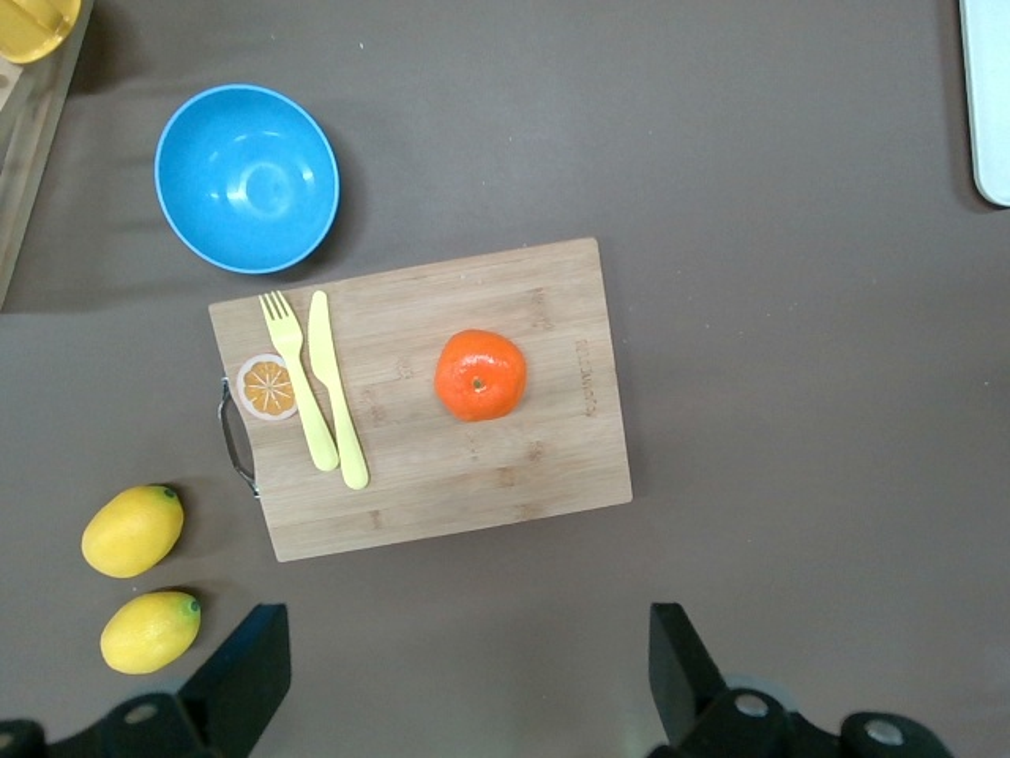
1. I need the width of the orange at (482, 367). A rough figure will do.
About 7 centimeters.
